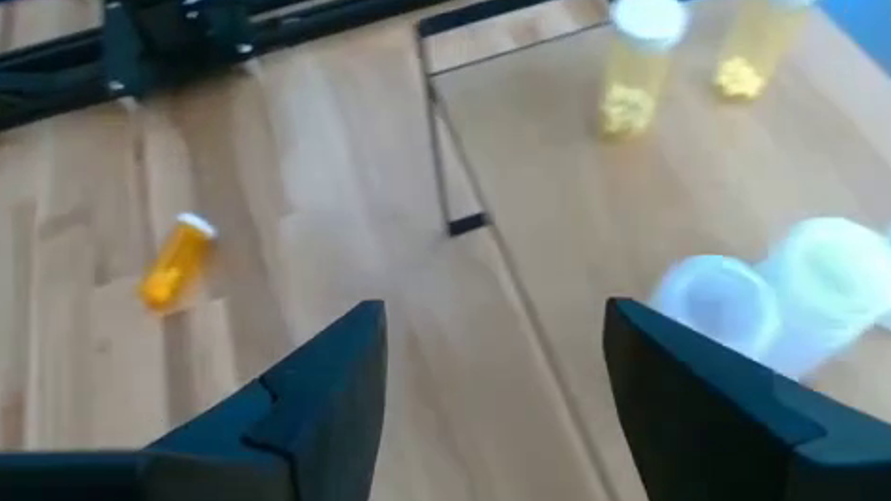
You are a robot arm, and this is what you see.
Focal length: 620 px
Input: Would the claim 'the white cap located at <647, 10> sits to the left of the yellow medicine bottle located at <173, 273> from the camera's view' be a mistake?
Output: yes
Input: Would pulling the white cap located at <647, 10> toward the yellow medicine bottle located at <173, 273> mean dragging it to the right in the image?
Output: no
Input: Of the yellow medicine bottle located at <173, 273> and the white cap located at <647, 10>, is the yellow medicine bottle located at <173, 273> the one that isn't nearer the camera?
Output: yes
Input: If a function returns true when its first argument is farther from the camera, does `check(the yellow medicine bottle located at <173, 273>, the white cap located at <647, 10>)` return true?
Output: yes
